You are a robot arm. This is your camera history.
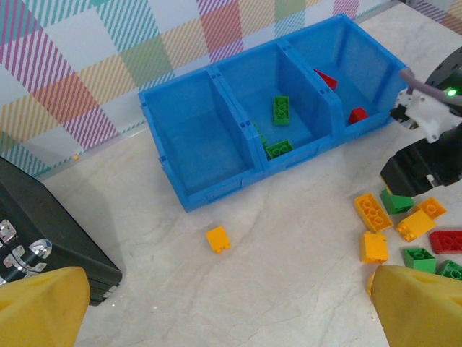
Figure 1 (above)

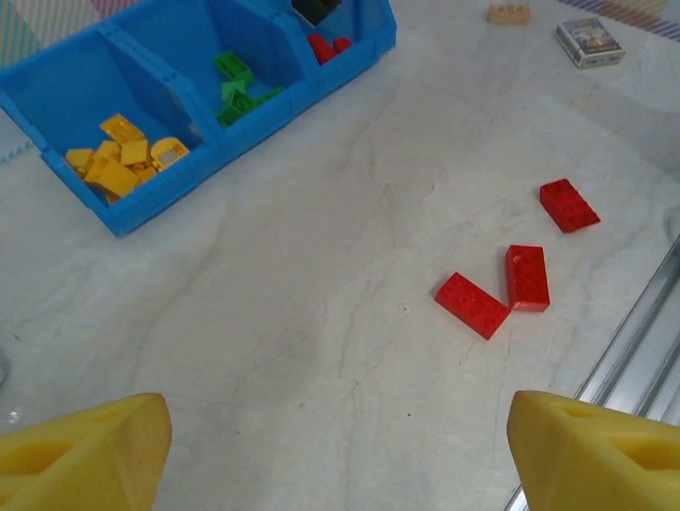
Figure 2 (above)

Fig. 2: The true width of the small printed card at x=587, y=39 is 0.07 m.
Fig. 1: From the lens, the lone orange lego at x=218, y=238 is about 0.48 m away.
